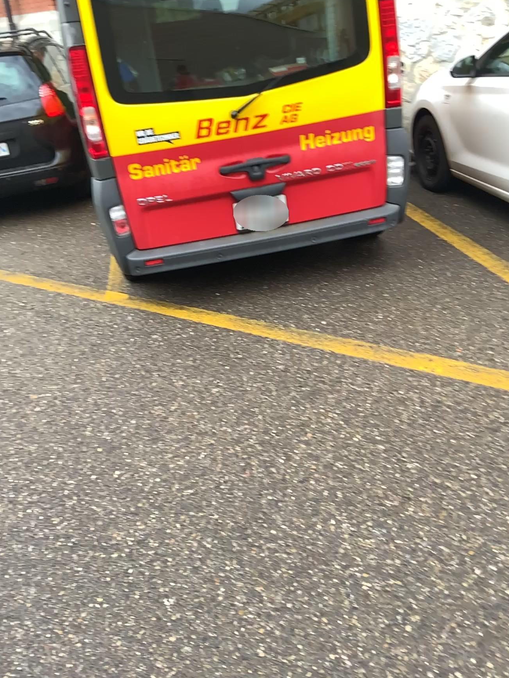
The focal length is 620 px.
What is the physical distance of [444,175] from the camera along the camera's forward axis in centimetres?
494

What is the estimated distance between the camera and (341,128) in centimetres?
348

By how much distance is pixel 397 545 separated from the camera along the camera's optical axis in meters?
1.94

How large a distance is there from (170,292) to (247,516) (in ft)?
6.75

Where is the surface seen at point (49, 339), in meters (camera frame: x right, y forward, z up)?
(-1.17, 3.54, 0.00)

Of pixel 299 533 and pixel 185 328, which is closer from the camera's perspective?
pixel 299 533

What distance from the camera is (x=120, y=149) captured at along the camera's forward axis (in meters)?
3.33

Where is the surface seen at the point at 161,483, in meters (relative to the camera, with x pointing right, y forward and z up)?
(-0.35, 2.35, -0.54)

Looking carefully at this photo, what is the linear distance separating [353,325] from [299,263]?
980 millimetres

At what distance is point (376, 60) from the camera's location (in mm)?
3336

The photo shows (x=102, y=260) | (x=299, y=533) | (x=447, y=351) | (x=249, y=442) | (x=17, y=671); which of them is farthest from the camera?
(x=102, y=260)

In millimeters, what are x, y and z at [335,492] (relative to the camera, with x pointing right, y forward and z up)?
(280, 2186, -533)

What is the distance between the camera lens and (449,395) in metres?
2.58

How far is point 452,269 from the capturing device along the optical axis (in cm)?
370

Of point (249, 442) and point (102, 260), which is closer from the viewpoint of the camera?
point (249, 442)

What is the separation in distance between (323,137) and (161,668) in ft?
9.08

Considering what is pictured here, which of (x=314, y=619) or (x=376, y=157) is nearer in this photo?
(x=314, y=619)

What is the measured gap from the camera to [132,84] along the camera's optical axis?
324 cm

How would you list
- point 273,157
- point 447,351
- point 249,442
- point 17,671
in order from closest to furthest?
point 17,671 < point 249,442 < point 447,351 < point 273,157

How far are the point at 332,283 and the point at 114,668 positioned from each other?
2551 millimetres

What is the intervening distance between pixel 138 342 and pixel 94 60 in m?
1.48

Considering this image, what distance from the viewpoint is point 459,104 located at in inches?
166

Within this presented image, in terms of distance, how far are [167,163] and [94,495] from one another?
1.88 metres
